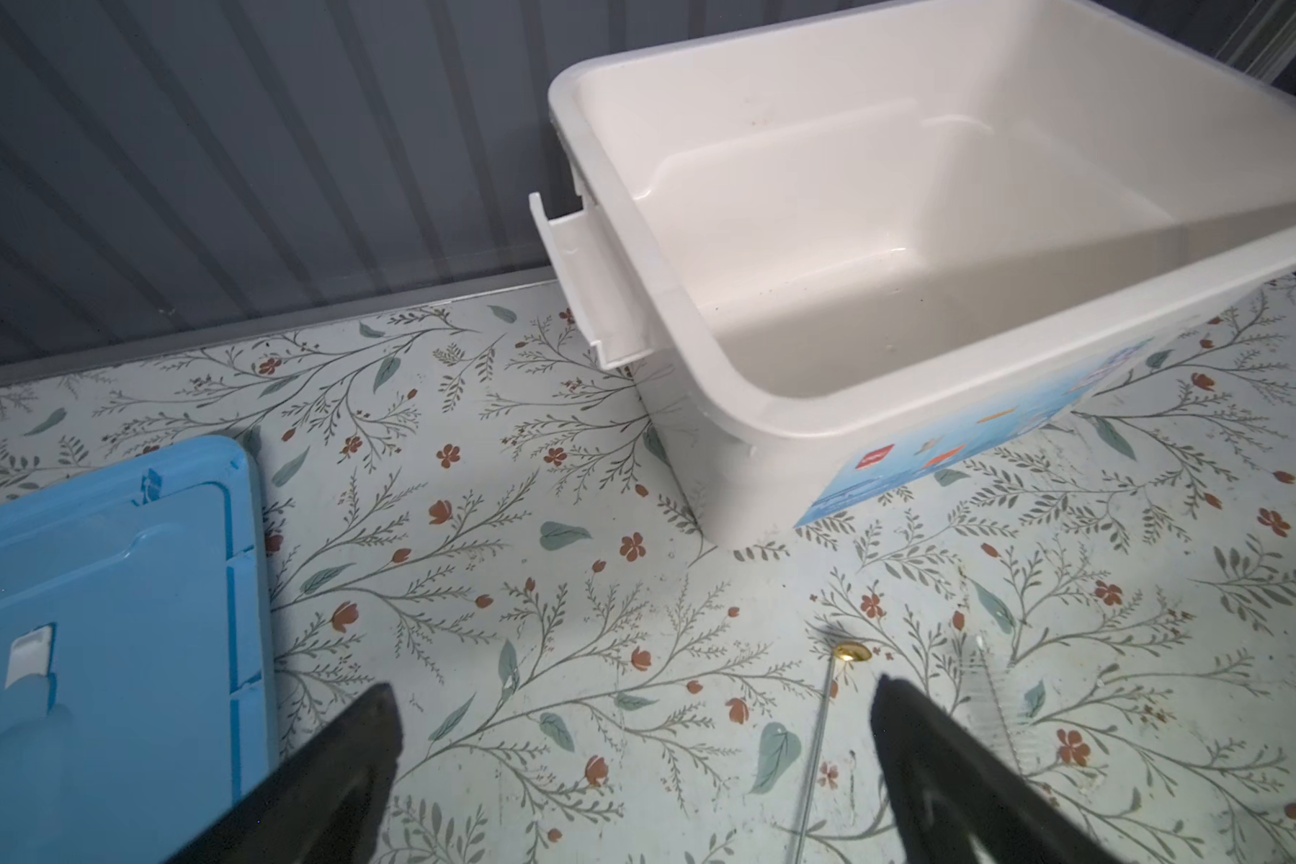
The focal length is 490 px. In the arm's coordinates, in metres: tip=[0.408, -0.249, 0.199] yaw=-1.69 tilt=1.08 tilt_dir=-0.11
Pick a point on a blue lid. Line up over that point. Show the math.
Blue lid: at (110, 736)
Where the gripper would land: (638, 764)
Gap right in the image ≈ -0.270 m
Gap up in the image ≈ 0.014 m
Image right, in the arm's axes = (cos(yaw), sin(yaw)) = (cos(-1.69), sin(-1.69)) = (-0.119, -0.993)
Image up, in the arm's axes = (-sin(yaw), cos(yaw)) = (0.993, -0.119)
Move = gap right × image right + gap up × image up = -0.270 × (-0.119, -0.993) + 0.014 × (0.993, -0.119) = (0.046, 0.266) m
New position = tip + move = (0.408, -0.249) + (0.046, 0.266) = (0.454, 0.017) m
Distance to move = √(0.046² + 0.266²) = 0.270 m
Lined up before the move (within 0.02 m)? 0.270 ≥ 0.02, so no
